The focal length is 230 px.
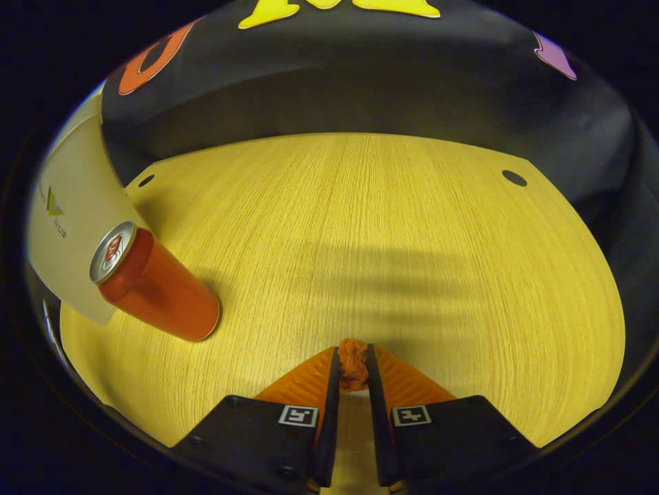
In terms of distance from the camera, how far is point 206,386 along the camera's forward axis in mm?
130

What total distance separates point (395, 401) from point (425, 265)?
0.150m

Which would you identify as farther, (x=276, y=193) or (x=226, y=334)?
(x=276, y=193)

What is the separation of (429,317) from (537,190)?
391mm

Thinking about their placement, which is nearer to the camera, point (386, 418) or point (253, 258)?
point (386, 418)

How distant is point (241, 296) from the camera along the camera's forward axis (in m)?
0.187

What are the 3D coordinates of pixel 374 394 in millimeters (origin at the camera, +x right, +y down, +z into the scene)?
(18, 78, 79)

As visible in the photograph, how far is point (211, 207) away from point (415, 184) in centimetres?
29.2

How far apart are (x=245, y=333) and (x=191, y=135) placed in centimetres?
51.1

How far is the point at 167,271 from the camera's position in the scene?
115mm

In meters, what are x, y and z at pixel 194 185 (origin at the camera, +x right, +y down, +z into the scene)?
(-0.249, -0.126, 0.333)

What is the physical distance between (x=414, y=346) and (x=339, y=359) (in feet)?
0.216

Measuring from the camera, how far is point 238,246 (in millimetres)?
227

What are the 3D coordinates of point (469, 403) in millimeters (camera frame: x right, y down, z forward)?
(53, 71, 53)

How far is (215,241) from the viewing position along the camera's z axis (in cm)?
23.6

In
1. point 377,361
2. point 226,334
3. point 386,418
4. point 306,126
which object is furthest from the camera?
point 306,126

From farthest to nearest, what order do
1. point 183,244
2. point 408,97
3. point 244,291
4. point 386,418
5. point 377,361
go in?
point 408,97, point 183,244, point 244,291, point 377,361, point 386,418

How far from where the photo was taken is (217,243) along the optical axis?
0.765 feet

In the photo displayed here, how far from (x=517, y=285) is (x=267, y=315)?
9.76 inches

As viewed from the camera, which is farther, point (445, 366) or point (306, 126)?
point (306, 126)

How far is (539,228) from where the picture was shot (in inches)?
8.25

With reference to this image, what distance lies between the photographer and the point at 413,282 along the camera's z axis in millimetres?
182

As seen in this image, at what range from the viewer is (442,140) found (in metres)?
0.389
